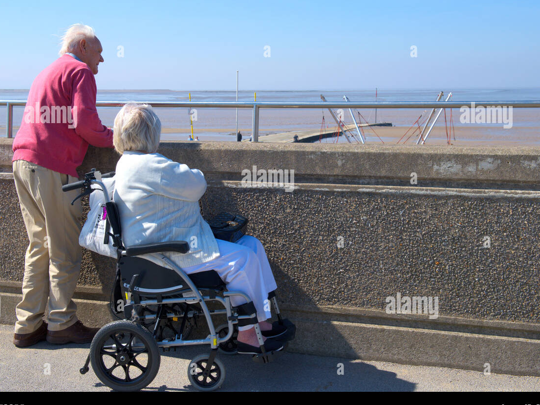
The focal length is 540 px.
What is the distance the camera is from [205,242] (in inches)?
122

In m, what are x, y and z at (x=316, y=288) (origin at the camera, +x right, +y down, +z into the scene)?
(0.32, 0.59, 3.71)

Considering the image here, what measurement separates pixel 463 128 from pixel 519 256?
20.3m

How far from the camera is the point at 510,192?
3332 millimetres

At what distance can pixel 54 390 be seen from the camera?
10.6 ft

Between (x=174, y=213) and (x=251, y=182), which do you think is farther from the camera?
(x=251, y=182)

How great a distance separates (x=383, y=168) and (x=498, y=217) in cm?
77

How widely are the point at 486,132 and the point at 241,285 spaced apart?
62.1ft

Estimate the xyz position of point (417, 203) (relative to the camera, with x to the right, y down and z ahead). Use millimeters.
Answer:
(947, 9, 3467)

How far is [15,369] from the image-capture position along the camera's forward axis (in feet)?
11.5

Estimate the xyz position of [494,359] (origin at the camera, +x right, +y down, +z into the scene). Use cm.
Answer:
(145, 101, 349)

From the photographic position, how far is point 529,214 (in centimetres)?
331

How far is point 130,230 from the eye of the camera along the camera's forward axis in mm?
3081

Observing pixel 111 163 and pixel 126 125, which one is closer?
pixel 126 125

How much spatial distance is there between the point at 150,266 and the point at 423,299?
5.81ft

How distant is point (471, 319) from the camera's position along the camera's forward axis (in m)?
3.48

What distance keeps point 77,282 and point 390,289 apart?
92.7 inches

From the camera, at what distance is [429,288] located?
11.6 feet

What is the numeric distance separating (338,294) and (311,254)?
33 cm
